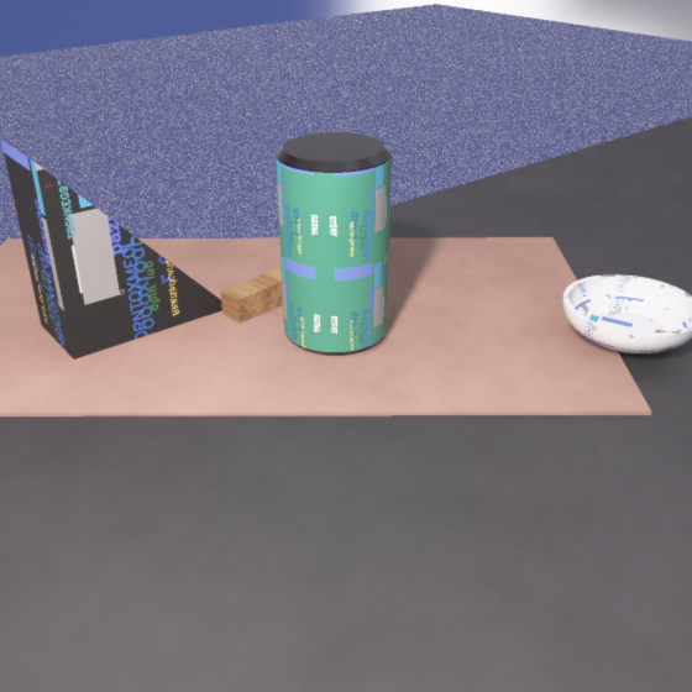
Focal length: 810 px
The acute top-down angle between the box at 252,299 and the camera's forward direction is 44 degrees.
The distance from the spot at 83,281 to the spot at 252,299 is 109 mm.
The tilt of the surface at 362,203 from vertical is 0 degrees.
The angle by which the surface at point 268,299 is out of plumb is 0 degrees.
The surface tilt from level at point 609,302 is 41 degrees.
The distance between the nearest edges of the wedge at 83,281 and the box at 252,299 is 5 mm.
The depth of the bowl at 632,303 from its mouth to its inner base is 19 mm.
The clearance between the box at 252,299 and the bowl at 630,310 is 171 mm.
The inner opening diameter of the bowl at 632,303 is 77 mm.
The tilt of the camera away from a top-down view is 60 degrees.
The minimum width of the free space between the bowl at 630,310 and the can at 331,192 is 111 mm.
